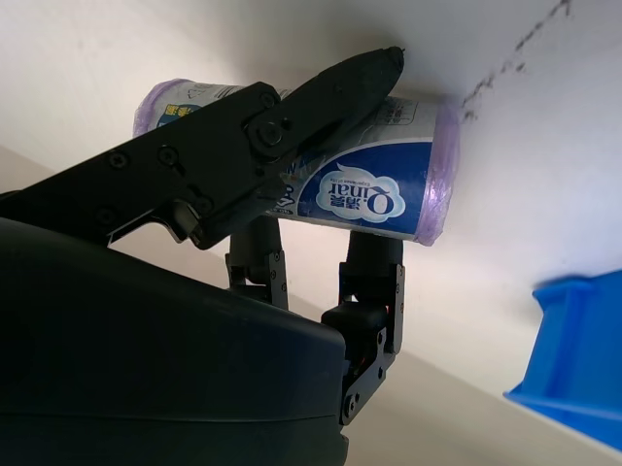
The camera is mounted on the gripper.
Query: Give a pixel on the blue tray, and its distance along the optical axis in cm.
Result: (573, 345), 18.3 centimetres
